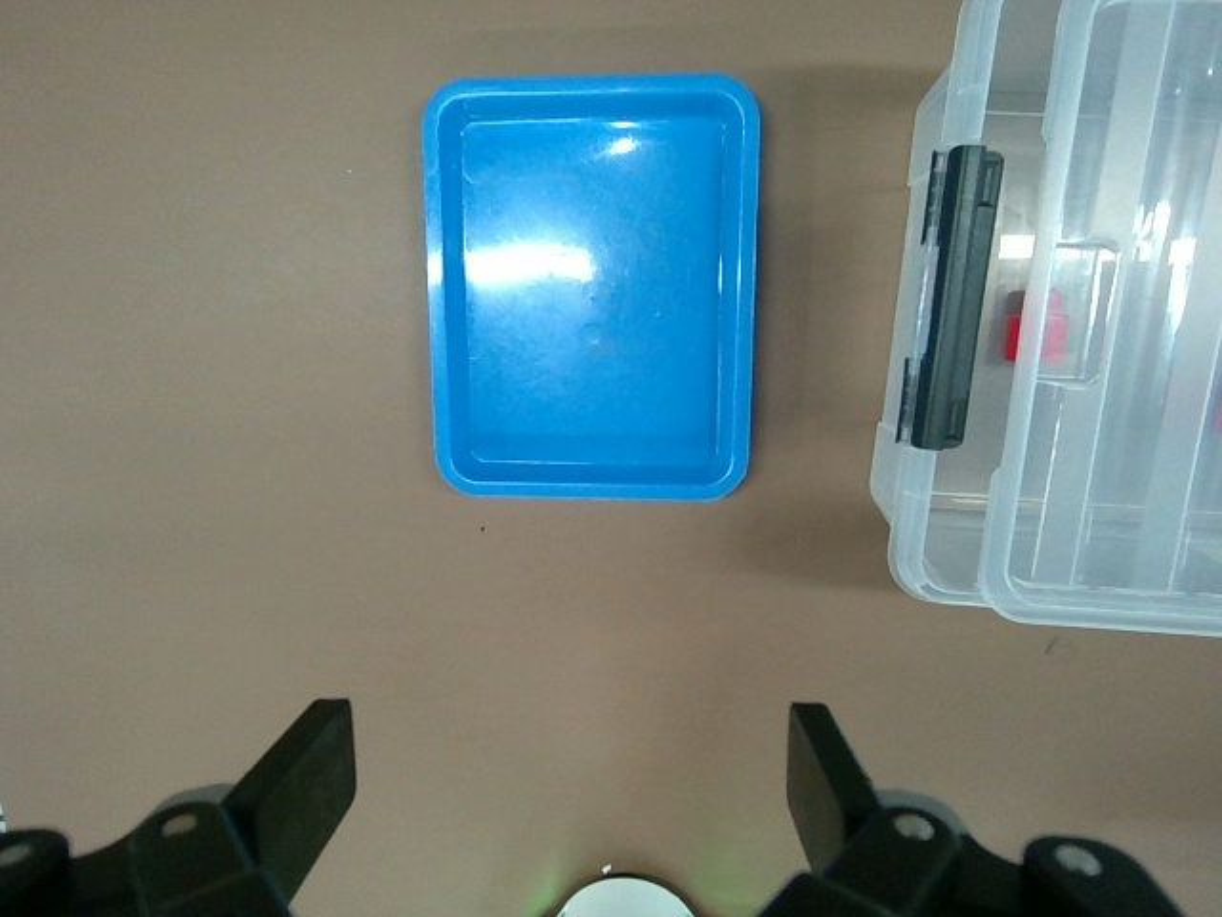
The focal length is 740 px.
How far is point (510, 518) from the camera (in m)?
0.660
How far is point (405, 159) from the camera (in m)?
0.606
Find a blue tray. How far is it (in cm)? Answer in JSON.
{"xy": [592, 205], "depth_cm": 60.3}
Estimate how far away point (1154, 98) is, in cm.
43.5
